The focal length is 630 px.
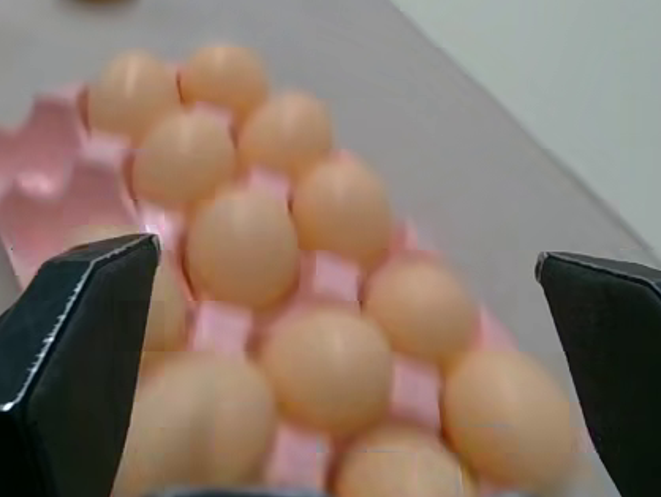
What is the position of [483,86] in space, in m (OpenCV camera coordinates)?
(0.095, -0.101, 0.390)

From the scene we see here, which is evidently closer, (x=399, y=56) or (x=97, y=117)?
(x=97, y=117)

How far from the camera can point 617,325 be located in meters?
0.083

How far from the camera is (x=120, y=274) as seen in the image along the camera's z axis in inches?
3.20

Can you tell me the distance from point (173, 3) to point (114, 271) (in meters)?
0.341

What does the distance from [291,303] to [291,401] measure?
0.125 ft

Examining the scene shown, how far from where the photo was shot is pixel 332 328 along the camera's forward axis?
193mm

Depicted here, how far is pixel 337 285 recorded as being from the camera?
0.728 ft

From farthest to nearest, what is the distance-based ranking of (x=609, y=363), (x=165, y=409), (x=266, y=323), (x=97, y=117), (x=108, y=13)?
1. (x=108, y=13)
2. (x=97, y=117)
3. (x=266, y=323)
4. (x=165, y=409)
5. (x=609, y=363)

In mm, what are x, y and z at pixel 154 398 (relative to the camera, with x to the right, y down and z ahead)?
(-47, 40, 166)

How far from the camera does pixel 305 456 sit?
18.1 cm

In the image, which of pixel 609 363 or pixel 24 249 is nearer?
pixel 609 363

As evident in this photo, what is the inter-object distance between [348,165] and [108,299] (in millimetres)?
174

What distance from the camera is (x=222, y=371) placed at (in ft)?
0.565

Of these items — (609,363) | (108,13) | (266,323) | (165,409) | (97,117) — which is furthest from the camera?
(108,13)

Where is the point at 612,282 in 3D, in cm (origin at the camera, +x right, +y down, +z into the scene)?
(3.7, 0.4, 8.4)

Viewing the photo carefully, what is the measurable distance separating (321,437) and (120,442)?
112 millimetres

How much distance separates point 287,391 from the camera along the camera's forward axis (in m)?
0.188

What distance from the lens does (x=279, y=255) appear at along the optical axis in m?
0.212

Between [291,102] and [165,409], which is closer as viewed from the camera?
[165,409]

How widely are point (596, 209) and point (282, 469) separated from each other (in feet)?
0.773

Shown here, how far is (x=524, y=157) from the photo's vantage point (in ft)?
1.153
